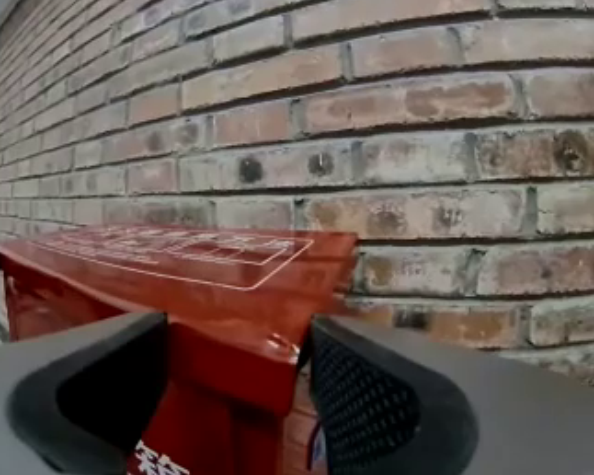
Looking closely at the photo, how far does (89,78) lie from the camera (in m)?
0.406

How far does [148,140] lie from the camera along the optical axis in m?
0.371

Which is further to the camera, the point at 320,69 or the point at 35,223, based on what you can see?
the point at 35,223

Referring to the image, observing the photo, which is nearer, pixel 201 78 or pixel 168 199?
pixel 201 78

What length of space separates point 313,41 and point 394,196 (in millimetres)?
201

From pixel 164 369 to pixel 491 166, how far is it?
0.311 metres

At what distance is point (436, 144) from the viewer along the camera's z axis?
0.264 m

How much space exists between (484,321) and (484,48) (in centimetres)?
27.7

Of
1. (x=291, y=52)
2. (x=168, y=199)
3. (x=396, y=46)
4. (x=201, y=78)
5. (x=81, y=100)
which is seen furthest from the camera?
(x=81, y=100)

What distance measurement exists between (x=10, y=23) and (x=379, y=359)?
1617mm

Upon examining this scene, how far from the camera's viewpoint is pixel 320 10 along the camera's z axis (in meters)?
0.269

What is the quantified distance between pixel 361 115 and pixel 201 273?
0.759 ft

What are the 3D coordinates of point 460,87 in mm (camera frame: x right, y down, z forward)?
(174, -142, 247)

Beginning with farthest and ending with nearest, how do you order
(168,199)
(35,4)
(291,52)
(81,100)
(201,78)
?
1. (35,4)
2. (81,100)
3. (168,199)
4. (201,78)
5. (291,52)

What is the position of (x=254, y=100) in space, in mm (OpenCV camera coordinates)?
(-49, -168, 312)

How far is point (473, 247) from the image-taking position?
0.271 metres

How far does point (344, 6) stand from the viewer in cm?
26.1

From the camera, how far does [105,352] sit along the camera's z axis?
7.0 centimetres

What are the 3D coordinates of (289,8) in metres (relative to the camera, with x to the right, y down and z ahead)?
(0.002, -0.286, 0.279)

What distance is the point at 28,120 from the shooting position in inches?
20.11

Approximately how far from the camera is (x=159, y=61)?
347 mm

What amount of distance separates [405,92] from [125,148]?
41.9cm

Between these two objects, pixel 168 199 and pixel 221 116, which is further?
pixel 168 199
